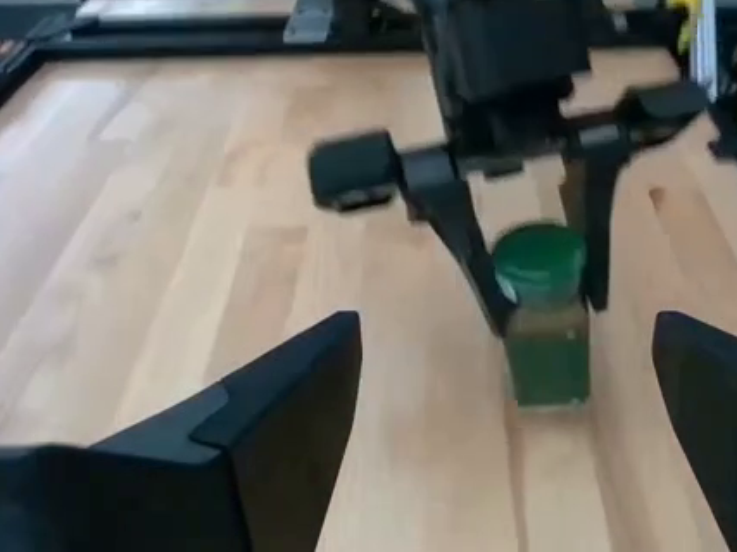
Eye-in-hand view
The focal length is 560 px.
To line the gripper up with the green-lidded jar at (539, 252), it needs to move 0.029 metres to the right.
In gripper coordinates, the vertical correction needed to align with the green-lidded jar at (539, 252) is 0.035 metres down.
